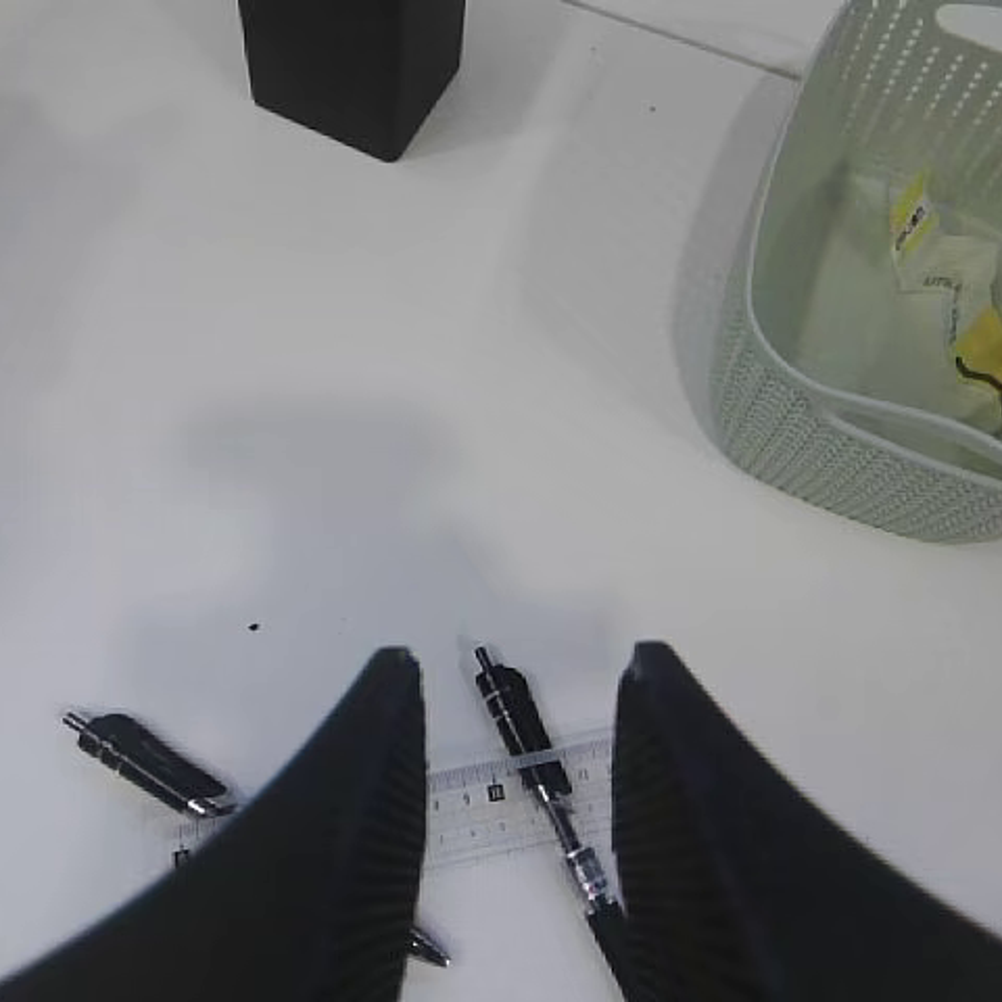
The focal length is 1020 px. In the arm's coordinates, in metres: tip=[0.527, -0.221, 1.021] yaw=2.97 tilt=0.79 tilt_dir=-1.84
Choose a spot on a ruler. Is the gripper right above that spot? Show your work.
Ruler: pixel (502, 788)
Where the gripper would land: (435, 789)
Gap right in the picture ≈ 0.021 m
Gap up in the picture ≈ 0.000 m
Picture right, in the arm's axes = (cos(yaw), sin(yaw)) = (cos(2.97), sin(2.97)) = (-0.985, 0.171)
Picture up, in the arm's axes = (-sin(yaw), cos(yaw)) = (-0.171, -0.985)
Move = gap right × picture right + gap up × picture up = 0.021 × (-0.985, 0.171) + 0.000 × (-0.171, -0.985) = (-0.021, 0.004) m
Target = tip + move = (0.527, -0.221) + (-0.021, 0.004) = (0.506, -0.217) m
Length of the move = √((-0.021)² + 0.004²) = 0.021 m
Lined up (within 0.02 m)? 0.021 ≥ 0.02, so no
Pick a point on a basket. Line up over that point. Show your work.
Basket: pixel (836, 449)
Where the gripper would land: (435, 789)
Gap right in the picture ≈ 0.133 m
Gap up in the picture ≈ 0.107 m
Picture right, in the arm's axes = (cos(yaw), sin(yaw)) = (cos(2.97), sin(2.97)) = (-0.985, 0.171)
Picture up, in the arm's axes = (-sin(yaw), cos(yaw)) = (-0.171, -0.985)
Move = gap right × picture right + gap up × picture up = 0.133 × (-0.985, 0.171) + 0.107 × (-0.171, -0.985) = (-0.149, -0.083) m
Target = tip + move = (0.527, -0.221) + (-0.149, -0.083) = (0.378, -0.304) m
Length of the move = √((-0.149)² + (-0.083)²) = 0.171 m
Lined up to begin with (within 0.02 m)? 0.171 ≥ 0.02, so no
